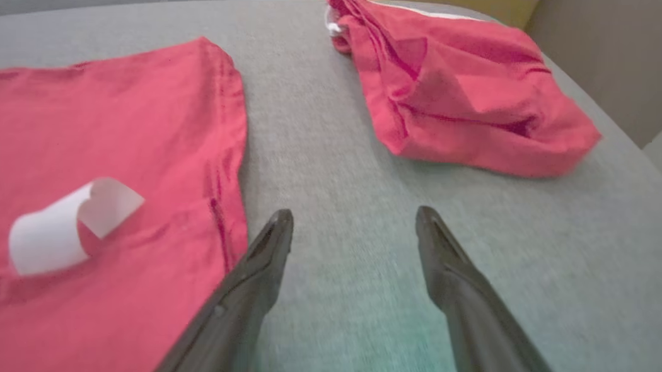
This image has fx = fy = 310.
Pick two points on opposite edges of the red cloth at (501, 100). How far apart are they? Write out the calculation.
Real size: about 14.9 cm
Edge pixels: (357, 69), (590, 120)
Apparent size = sqrt((590 - 357)^2 + (120 - 69)^2) = 239 px
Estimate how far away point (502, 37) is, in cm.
21.7
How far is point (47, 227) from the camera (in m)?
0.11
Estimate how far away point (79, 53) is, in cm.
21.2
